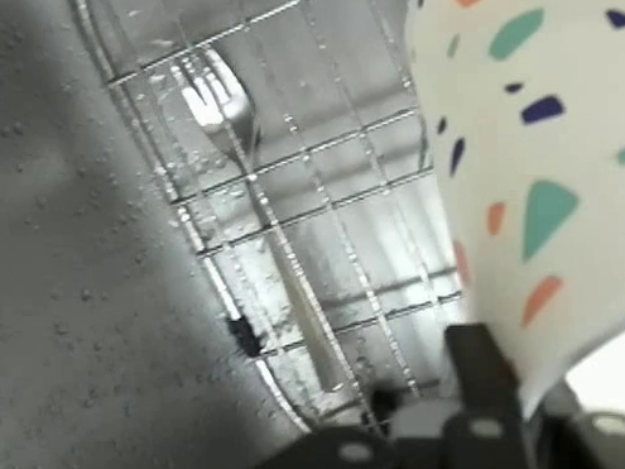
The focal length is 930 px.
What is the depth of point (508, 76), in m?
0.176
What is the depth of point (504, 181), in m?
0.163
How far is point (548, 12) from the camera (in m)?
0.180
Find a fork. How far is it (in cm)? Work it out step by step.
Position in the image: (217, 97)
Edges: (194, 50), (349, 375)
Size in the image = √((349 − 194)² + (375 − 50)²) = 360 px
Real size ≈ 17.3 cm
Distance from the camera = focal length × real size / size in the image = 930 × 17.3 / 360 = 44.7 cm
